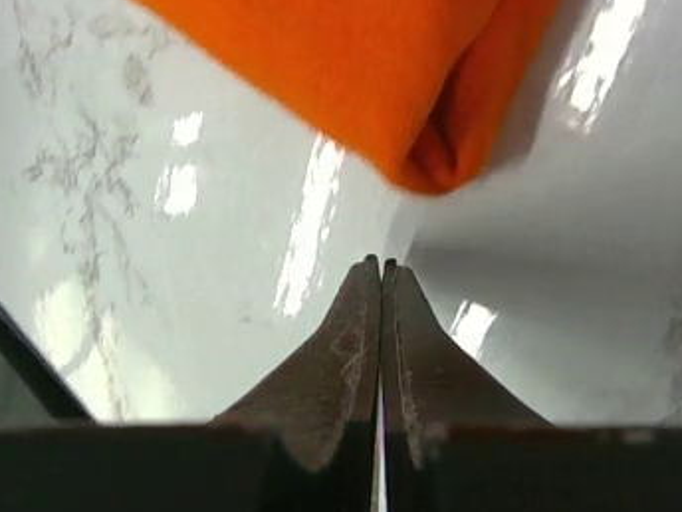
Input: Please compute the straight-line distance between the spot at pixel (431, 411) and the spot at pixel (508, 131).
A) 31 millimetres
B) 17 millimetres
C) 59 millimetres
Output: C) 59 millimetres
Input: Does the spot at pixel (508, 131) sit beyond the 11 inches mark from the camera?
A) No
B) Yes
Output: A) No
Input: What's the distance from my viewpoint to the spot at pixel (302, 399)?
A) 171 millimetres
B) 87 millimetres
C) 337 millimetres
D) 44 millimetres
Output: B) 87 millimetres
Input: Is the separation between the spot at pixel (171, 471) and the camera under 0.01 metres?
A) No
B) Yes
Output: A) No
